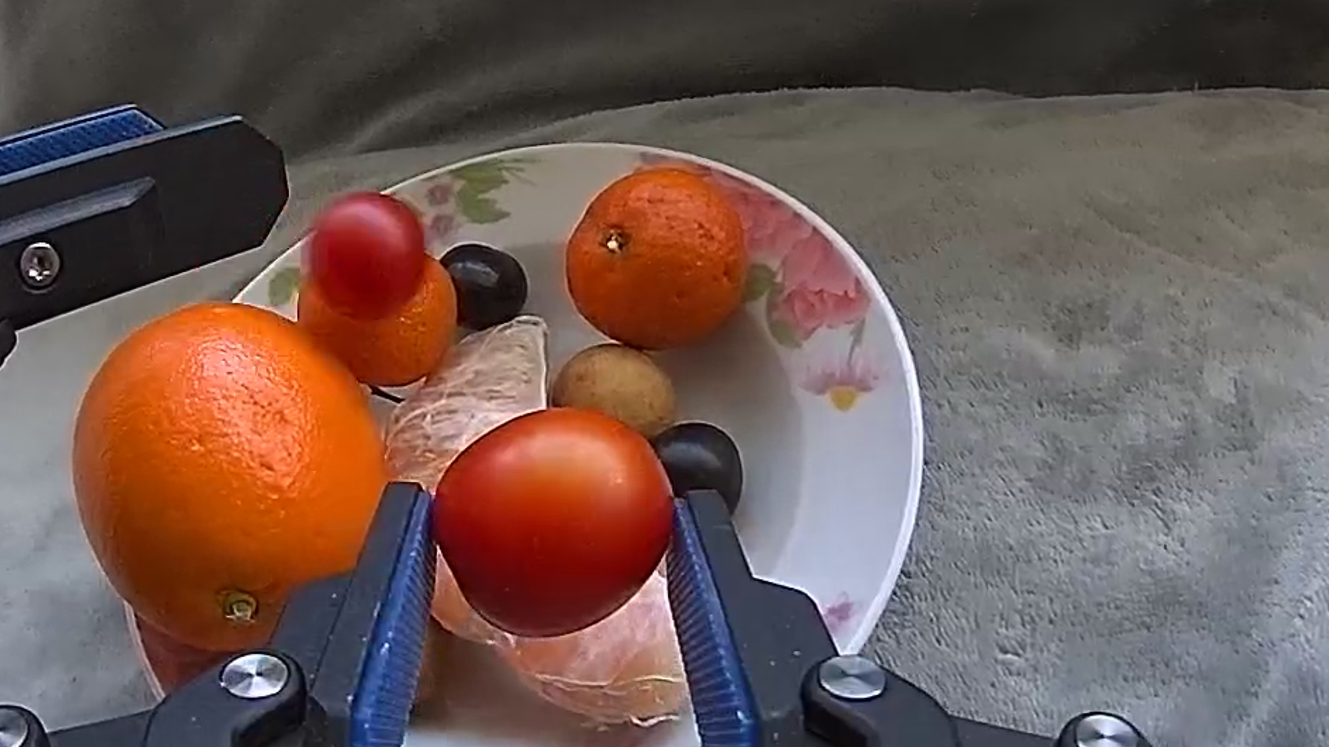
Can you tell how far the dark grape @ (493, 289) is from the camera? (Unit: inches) 8.4in
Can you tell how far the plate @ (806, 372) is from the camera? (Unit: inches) 7.0in
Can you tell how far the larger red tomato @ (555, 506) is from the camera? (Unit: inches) 4.2in
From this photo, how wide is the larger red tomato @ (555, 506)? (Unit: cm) 3.1cm
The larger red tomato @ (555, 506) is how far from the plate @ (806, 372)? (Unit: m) 0.089m
